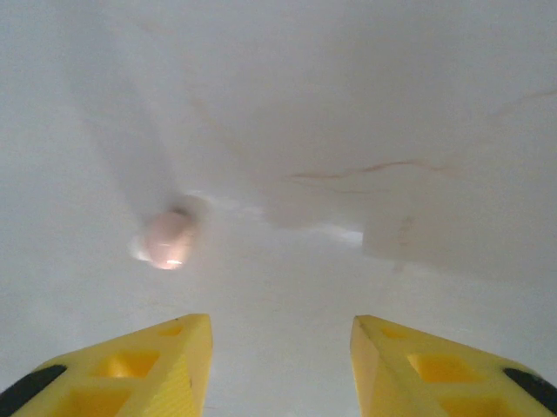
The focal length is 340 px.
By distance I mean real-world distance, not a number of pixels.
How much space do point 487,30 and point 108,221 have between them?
0.454 ft

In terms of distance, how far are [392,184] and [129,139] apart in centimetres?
8.8

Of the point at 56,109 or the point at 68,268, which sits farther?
the point at 68,268

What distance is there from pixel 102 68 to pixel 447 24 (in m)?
0.10

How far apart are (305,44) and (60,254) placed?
0.457 ft

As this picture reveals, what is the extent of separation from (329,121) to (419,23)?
0.103 feet

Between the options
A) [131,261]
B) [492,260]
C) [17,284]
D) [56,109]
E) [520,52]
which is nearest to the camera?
[520,52]

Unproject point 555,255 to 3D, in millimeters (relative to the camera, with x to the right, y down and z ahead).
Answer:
(78, 13, 94)

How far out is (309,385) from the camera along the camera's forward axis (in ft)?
0.47

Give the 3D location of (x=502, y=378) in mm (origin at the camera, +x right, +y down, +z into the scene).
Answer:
(40, 30, 60)

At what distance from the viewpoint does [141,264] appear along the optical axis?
0.14m

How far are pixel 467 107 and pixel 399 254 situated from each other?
4.7 cm

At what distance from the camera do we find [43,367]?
2.49 inches

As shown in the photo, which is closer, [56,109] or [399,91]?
[399,91]

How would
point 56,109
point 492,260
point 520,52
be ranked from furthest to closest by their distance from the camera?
point 56,109 → point 492,260 → point 520,52

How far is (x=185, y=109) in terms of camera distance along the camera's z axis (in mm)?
107

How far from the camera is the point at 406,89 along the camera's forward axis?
0.288 ft

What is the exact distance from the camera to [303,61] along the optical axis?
0.302 ft

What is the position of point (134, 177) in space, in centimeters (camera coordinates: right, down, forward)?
(-5.2, -1.1, 12.4)

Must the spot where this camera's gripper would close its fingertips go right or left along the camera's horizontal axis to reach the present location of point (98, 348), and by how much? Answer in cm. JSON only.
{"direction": "left", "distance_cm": 3.8}

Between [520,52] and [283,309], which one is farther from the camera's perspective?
[283,309]

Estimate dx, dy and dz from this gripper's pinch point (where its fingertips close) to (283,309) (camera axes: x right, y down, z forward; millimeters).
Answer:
(1, 5, 36)

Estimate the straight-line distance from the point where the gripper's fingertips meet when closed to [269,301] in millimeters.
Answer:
37

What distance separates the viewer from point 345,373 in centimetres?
13.5

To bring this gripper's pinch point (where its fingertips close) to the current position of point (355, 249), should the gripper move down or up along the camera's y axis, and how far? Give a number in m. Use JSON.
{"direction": "up", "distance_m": 0.020}

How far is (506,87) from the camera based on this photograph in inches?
3.21

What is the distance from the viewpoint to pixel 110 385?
5.8 cm
